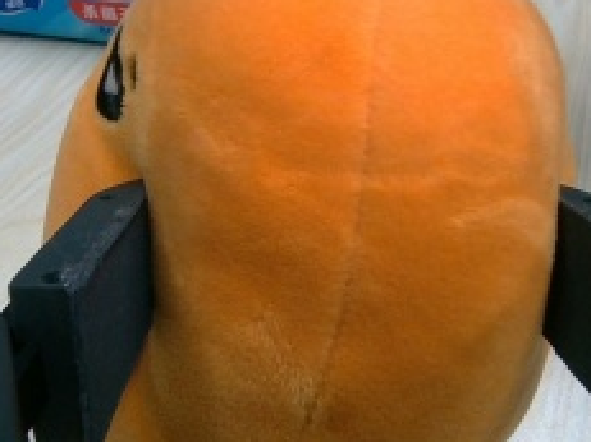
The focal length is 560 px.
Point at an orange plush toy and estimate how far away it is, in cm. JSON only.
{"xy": [323, 90], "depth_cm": 7.1}
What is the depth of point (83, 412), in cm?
6.6
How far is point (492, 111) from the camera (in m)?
0.075
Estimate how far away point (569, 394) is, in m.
0.166
